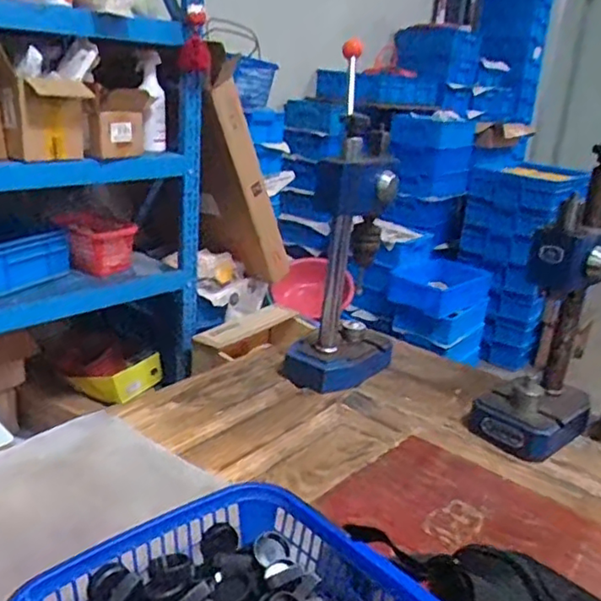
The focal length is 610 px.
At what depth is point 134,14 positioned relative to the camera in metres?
1.224

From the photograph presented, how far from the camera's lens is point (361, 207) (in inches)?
37.88

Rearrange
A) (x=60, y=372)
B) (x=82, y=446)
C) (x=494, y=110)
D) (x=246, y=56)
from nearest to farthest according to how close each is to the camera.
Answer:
(x=82, y=446), (x=60, y=372), (x=246, y=56), (x=494, y=110)

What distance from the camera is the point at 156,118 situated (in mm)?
1416

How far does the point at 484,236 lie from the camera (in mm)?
2451

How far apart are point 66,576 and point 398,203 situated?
6.853 feet

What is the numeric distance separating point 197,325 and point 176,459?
939 millimetres

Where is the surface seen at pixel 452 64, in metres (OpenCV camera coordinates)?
(0.641, -0.992, 2.574)

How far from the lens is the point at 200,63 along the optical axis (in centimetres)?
133.5

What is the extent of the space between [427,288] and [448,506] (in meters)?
1.465

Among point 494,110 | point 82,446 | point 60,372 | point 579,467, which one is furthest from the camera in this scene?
point 494,110

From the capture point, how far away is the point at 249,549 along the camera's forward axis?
1.851ft

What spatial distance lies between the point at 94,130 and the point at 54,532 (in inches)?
34.65

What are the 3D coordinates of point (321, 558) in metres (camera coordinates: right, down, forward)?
(0.018, 0.229, 0.544)

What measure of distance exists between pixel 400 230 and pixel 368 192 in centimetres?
132.5

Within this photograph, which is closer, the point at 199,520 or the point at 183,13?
the point at 199,520

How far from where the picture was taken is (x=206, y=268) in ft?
5.543

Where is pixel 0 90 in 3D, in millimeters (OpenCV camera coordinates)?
(-580, -406, 1183)

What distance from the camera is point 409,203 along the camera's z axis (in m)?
2.353

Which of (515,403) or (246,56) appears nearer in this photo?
(515,403)

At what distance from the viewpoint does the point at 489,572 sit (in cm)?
52.9

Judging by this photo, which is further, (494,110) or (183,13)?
(494,110)

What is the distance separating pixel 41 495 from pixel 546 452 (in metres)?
0.660
